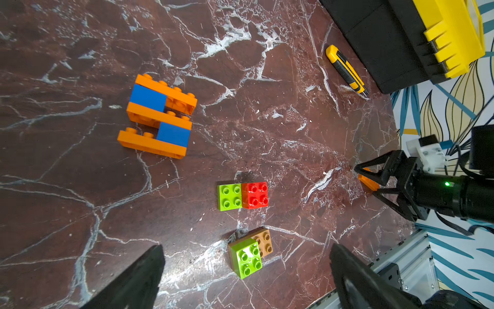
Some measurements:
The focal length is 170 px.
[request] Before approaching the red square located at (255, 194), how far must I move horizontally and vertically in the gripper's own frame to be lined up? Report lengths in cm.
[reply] 1 centimetre to the right and 6 centimetres down
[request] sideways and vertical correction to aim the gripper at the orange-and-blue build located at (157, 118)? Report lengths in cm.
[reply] 9 centimetres to the left and 4 centimetres up
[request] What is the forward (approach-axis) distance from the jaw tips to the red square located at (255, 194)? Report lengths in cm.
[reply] 12 centimetres
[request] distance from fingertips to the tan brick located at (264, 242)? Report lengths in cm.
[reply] 17 centimetres
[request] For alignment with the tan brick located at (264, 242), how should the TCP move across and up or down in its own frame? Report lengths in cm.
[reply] 3 centimetres to the right and 13 centimetres down
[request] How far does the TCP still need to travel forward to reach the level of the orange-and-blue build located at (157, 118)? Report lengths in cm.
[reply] 12 centimetres
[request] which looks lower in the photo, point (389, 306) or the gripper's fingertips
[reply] point (389, 306)
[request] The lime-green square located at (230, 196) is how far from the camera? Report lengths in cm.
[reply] 24 centimetres
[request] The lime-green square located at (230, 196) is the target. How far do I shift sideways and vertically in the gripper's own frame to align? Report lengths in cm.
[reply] 2 centimetres to the left and 7 centimetres down
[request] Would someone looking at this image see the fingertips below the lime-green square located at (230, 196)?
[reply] yes
